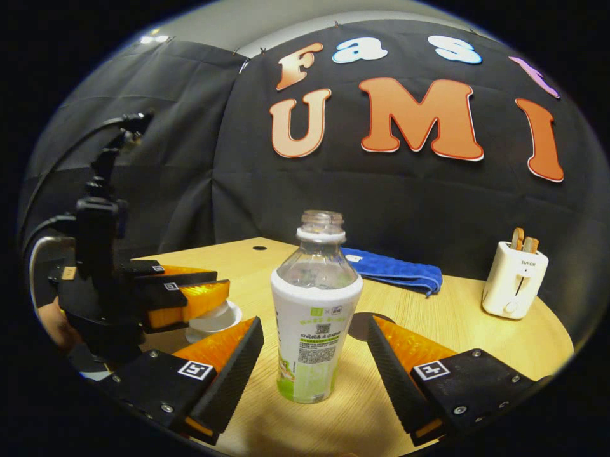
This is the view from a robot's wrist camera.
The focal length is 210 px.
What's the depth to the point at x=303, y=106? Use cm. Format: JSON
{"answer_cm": 57.8}
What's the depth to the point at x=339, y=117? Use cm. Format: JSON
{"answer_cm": 51.7}
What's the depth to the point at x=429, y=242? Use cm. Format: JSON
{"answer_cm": 44.5}
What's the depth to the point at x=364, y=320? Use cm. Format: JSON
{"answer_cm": 28.3}
